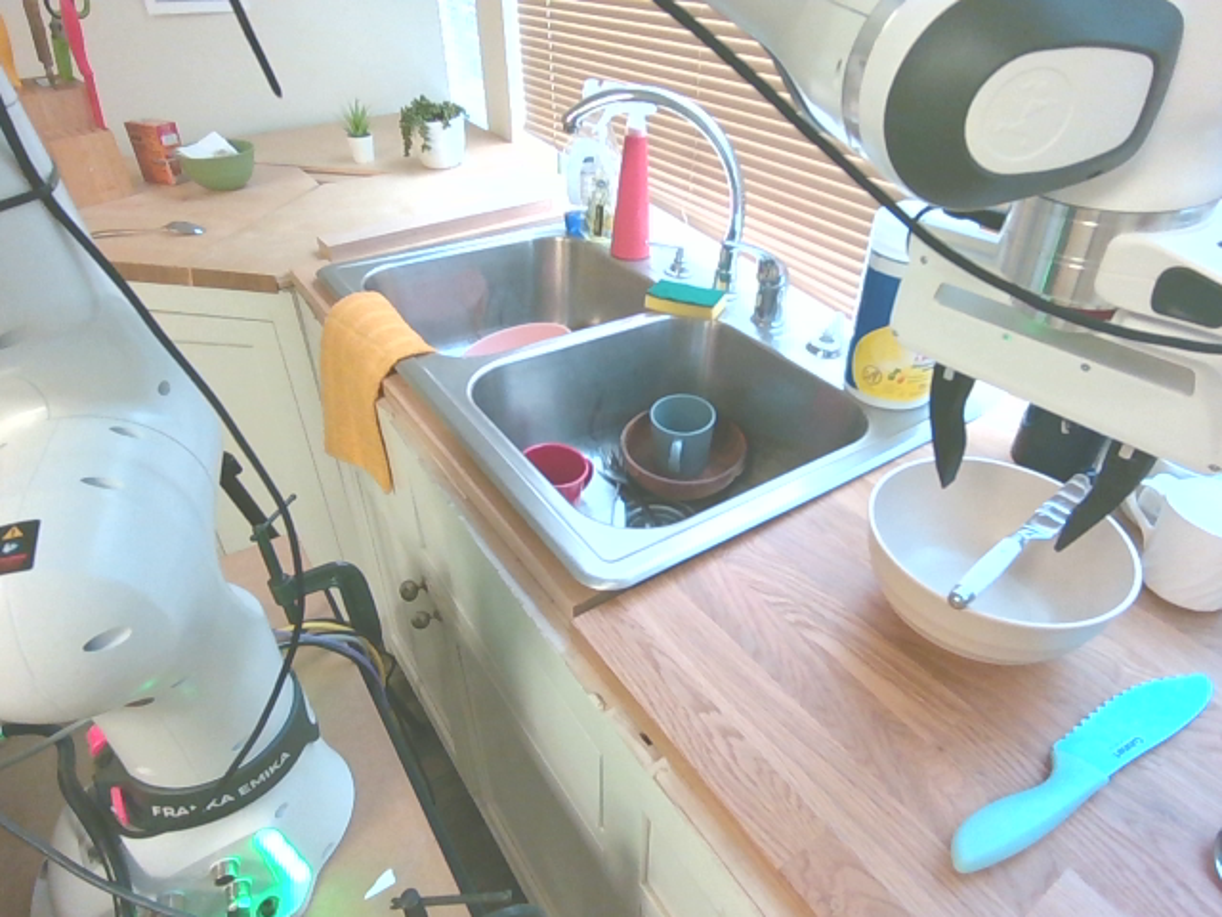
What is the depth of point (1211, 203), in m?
0.334
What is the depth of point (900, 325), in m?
0.482
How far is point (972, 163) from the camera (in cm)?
29.8
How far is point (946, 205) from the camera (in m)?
0.326
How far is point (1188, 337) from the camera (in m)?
0.341
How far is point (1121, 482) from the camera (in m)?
0.412
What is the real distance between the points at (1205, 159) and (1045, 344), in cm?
11.1
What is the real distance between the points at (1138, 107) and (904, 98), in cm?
8.9
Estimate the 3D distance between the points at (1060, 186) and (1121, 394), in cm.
12.9
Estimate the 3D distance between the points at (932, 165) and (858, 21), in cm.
8.1
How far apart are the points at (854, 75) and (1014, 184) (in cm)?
8.3
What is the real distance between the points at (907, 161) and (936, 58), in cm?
3.9
